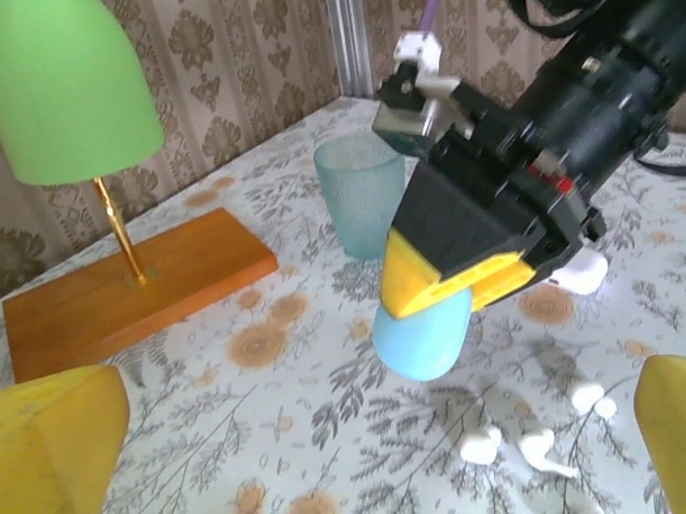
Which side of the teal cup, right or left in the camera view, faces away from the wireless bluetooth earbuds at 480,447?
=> left
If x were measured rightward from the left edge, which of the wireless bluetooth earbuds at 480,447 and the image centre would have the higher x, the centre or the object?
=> the object
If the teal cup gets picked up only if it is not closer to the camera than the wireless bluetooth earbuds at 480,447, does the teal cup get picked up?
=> yes
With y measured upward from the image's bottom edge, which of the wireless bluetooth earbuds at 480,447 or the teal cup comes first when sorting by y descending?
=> the teal cup
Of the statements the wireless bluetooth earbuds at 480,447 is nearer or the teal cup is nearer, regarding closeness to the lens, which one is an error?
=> the teal cup is nearer
